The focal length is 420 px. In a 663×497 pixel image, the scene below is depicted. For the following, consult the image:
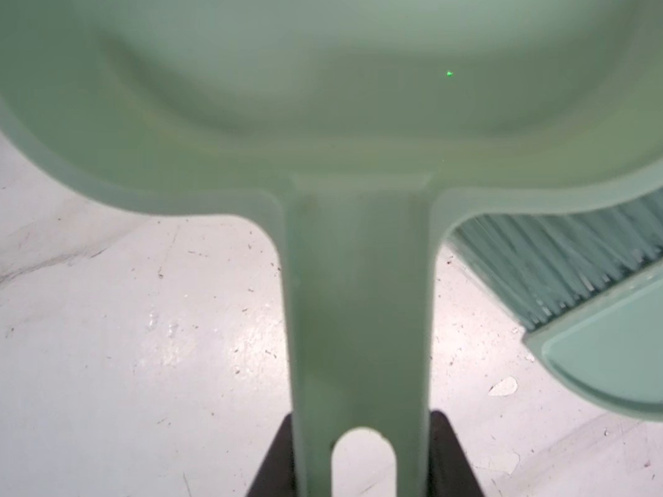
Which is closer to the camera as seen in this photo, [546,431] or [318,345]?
[318,345]

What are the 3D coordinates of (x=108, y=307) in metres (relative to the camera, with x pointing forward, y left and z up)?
(0.212, 0.103, -0.024)

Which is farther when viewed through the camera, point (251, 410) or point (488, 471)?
point (488, 471)

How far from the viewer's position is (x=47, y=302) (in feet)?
0.680

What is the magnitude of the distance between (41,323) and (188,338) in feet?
0.208

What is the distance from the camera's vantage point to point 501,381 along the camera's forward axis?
0.252 metres

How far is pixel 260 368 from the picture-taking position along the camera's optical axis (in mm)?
229

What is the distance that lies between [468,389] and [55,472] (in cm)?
21.4

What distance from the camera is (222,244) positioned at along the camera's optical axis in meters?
0.211

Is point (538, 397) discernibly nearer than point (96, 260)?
No

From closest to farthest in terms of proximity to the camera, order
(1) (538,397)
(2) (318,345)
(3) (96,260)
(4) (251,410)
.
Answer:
1. (2) (318,345)
2. (3) (96,260)
3. (4) (251,410)
4. (1) (538,397)

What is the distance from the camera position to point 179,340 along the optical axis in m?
0.220

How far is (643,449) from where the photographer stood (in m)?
0.280

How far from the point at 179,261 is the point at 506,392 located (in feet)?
0.645

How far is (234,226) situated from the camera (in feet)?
0.687

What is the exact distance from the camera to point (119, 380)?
0.725 ft

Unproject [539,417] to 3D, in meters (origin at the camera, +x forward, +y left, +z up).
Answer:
(0.262, -0.129, -0.096)

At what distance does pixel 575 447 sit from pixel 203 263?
25.1 cm

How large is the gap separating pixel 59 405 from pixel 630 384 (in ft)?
0.817

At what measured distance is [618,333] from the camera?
15.1 centimetres

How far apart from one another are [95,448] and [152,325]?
0.209 ft

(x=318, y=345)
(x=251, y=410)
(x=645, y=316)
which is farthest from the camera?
(x=251, y=410)

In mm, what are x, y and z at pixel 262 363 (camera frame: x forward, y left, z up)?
(229, 34, -54)
